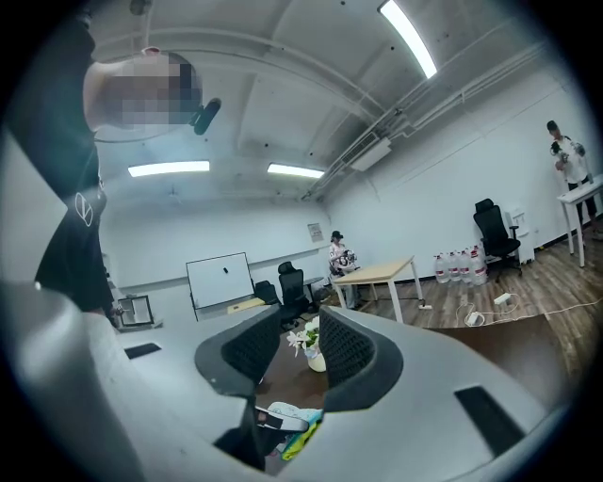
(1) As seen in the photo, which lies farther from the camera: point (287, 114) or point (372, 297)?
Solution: point (372, 297)
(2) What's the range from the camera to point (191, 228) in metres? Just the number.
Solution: 2.7
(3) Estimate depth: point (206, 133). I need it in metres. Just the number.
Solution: 1.8
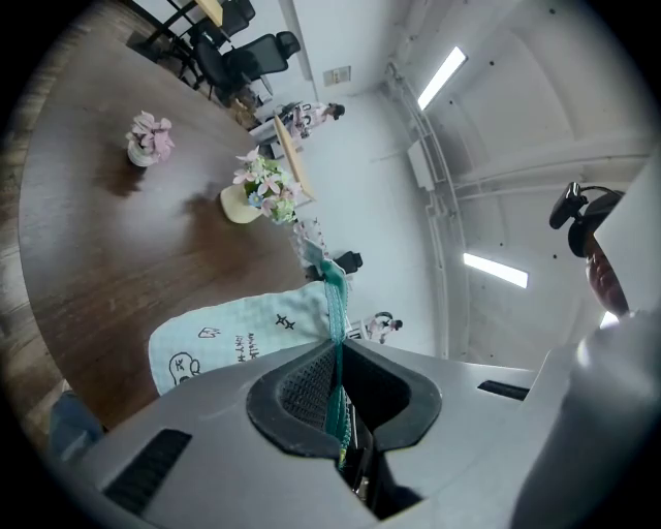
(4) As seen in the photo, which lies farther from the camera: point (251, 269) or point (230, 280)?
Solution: point (251, 269)
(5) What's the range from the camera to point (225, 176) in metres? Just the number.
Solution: 0.4
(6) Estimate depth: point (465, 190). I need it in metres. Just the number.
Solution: 2.4
